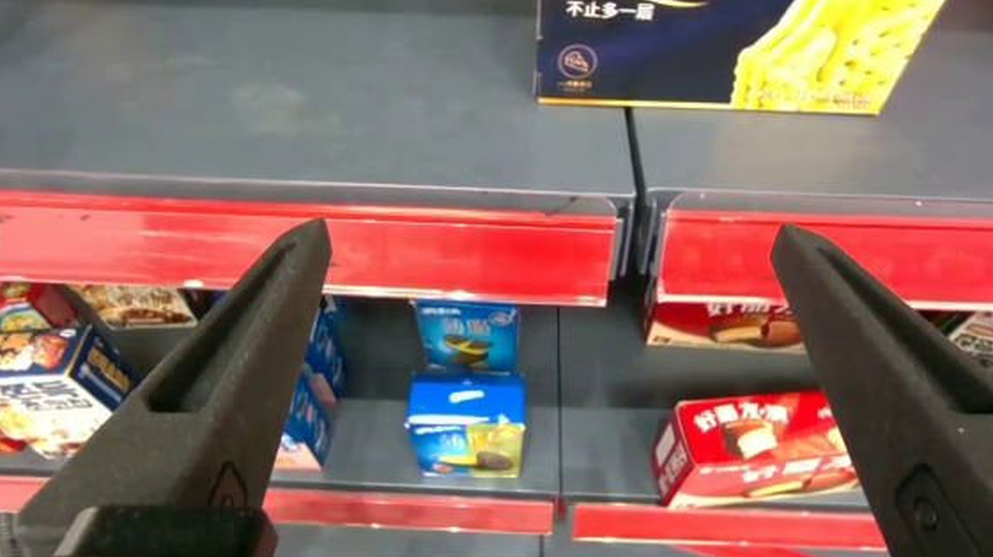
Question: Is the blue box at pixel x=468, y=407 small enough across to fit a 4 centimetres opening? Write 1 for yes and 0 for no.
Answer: 0

